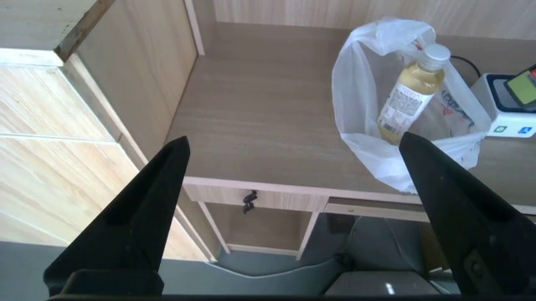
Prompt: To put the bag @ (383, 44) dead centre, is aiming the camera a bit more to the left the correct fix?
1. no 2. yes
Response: 1

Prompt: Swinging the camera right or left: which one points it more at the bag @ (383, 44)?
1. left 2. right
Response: 2

